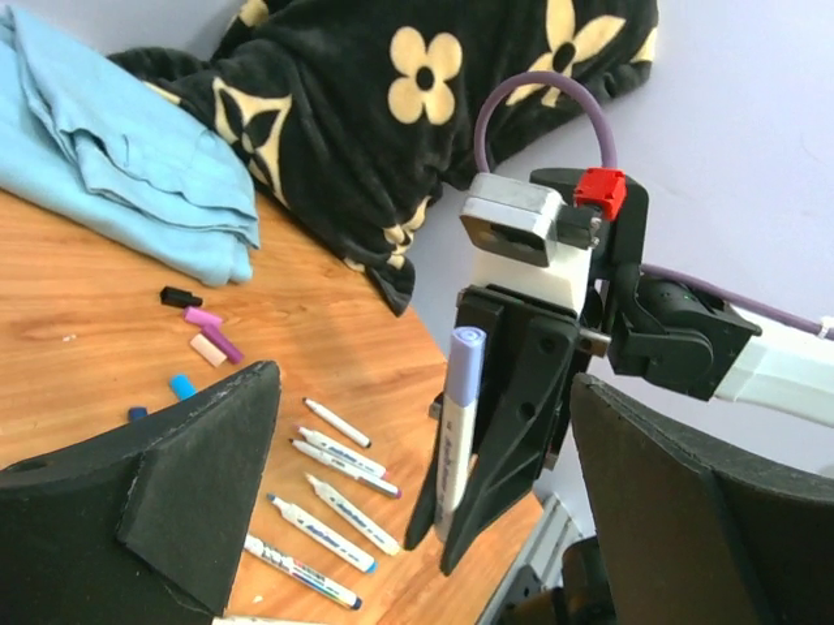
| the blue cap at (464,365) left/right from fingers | Right by 0.015 m |
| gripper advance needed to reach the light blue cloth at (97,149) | 0.283 m |
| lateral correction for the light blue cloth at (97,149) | Left |
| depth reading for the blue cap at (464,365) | 0.191 m |
